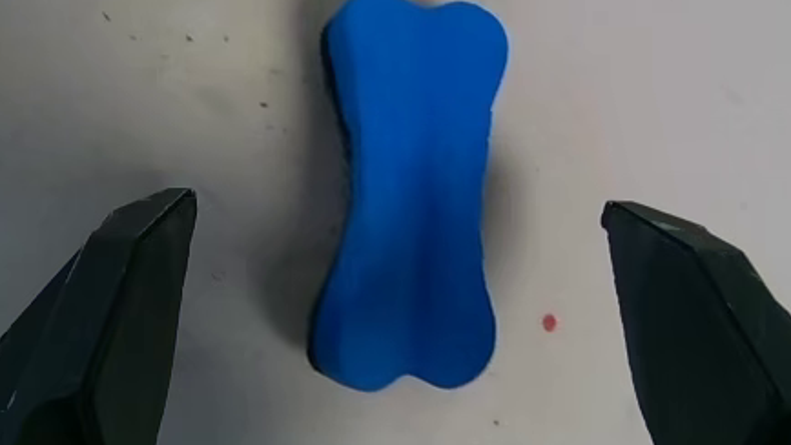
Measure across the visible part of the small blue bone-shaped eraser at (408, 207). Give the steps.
True span ≈ 6.5 cm
Endpoints: (401, 376), (417, 2)
Span in the image = √((417 - 401)² + (376 - 2)²) = 374 px
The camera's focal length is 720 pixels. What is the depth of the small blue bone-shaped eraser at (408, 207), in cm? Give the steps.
Distance = focal length · true span / span in the image = 720 · 6.5 / 374 = 12.5 cm
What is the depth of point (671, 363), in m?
0.099
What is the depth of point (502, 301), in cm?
13.8
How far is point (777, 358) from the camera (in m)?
0.080
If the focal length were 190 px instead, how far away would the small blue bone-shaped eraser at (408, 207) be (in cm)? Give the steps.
Distance = focal length · true span / span in the image = 190 · 6.5 / 374 = 3.3 cm
